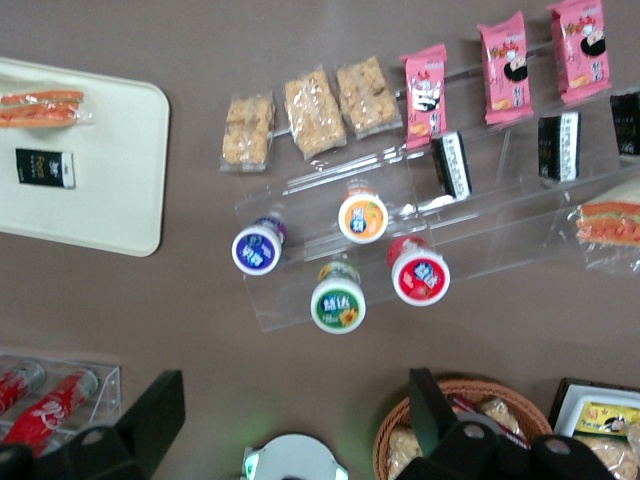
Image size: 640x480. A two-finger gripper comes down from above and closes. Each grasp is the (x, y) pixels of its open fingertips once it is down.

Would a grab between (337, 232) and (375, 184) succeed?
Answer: Yes

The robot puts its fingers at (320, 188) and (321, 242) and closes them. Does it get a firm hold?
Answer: No

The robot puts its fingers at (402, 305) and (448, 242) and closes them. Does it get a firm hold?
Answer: Yes

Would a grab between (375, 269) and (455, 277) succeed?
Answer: Yes

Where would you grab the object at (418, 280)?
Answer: [[384, 286], [449, 251]]

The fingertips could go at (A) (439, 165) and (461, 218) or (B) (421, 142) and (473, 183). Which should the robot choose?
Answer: B

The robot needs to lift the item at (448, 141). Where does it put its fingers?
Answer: [[427, 171], [469, 158]]

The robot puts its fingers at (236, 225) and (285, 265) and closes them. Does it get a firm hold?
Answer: Yes

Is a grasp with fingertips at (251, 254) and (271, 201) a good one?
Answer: No

